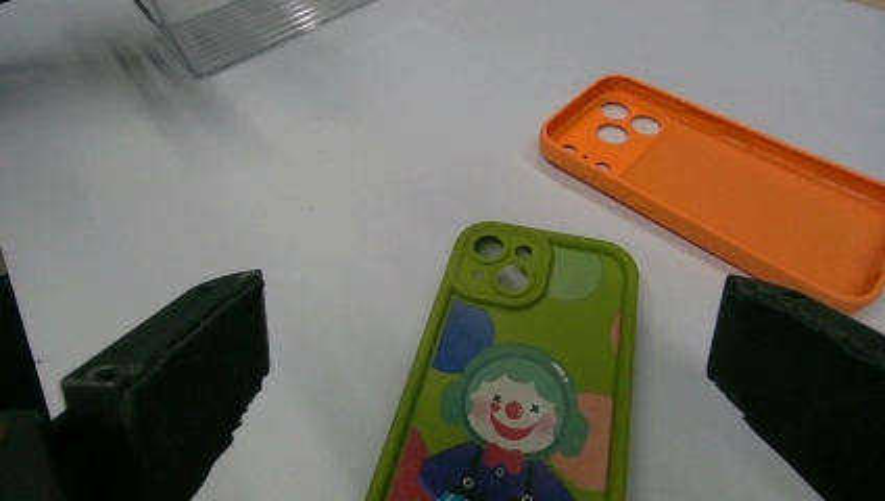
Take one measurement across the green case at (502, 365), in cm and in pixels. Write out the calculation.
Real size ≈ 7.4 cm
Opposite edges: (415, 360), (630, 373)
Apparent size = sqrt((630 - 415)^2 + (373 - 360)^2) = 215 px
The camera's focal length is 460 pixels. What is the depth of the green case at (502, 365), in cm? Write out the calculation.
Distance = focal length * real size / apparent size = 460 * 7.4 / 215 = 15.8 cm
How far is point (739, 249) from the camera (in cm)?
18.5
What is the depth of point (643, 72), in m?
0.273
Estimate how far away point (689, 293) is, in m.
0.182
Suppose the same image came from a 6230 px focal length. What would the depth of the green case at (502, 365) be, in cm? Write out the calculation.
Distance = focal length * real size / apparent size = 6230 * 7.4 / 215 = 214.4 cm
